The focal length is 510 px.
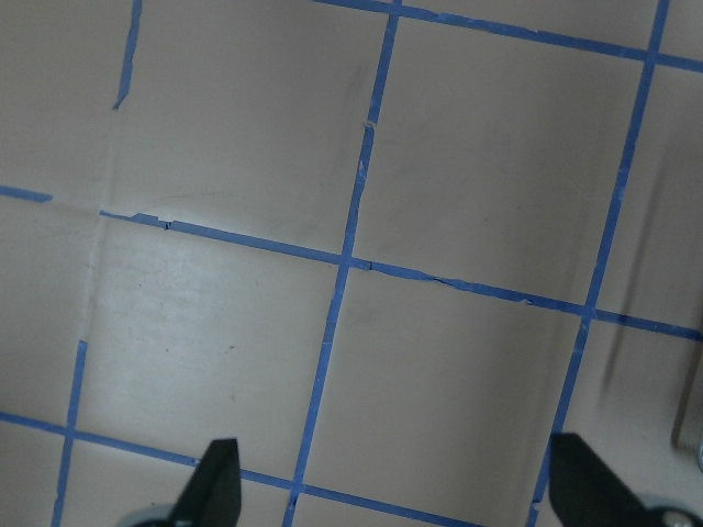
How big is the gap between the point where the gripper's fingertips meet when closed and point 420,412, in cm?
36.4

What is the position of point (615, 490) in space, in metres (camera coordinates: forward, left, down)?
(0.113, -0.058, 0.050)

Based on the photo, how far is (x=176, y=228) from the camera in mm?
506

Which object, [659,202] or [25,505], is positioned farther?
[25,505]

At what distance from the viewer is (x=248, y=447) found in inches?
20.64

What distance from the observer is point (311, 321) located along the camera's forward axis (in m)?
0.507

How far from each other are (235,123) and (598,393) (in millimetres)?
437

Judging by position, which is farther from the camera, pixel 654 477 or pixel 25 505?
pixel 25 505

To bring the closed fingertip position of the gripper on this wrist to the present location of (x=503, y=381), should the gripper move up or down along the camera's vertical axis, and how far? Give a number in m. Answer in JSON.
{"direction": "down", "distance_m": 0.058}

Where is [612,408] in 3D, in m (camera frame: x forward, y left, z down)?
(0.495, -0.251, 0.141)

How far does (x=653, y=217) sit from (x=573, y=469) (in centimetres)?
42.2

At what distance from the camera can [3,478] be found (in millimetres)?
547

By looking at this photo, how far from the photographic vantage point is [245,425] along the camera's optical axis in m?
0.522

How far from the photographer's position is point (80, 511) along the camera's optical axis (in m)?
0.544

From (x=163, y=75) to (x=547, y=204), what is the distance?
38.7 cm

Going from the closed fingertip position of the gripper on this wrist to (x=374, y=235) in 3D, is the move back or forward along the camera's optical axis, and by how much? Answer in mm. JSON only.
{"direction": "forward", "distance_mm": 334}

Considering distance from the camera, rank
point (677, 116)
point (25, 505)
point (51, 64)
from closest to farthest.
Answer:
1. point (677, 116)
2. point (51, 64)
3. point (25, 505)

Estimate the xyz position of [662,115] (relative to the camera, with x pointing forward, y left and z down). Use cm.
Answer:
(46.5, -28.3, -13.5)

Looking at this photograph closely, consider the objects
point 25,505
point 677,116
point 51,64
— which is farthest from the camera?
point 25,505

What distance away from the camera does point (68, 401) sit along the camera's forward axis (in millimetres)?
533

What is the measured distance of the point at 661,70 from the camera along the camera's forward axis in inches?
18.17

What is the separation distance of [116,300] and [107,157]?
143mm

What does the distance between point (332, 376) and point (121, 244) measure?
0.249 metres

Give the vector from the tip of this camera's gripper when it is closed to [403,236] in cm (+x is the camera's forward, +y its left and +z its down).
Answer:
(33.2, -3.6, -8.4)

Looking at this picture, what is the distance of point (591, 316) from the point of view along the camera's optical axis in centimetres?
48.8

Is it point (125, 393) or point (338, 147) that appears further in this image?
point (125, 393)

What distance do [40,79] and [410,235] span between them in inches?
15.53
